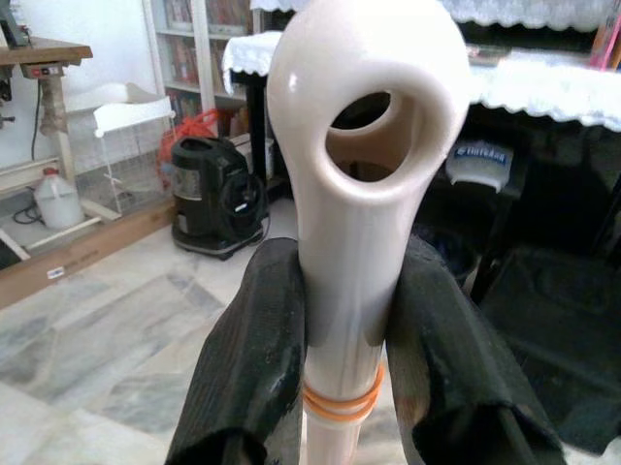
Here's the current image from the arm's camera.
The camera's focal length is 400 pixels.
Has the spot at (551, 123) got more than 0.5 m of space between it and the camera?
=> Yep
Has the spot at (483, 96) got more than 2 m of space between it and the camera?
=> Nope
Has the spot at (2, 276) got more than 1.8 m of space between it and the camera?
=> Nope
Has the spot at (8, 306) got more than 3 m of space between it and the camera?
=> Nope
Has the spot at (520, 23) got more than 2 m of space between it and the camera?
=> Nope
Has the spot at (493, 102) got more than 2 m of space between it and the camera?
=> Nope
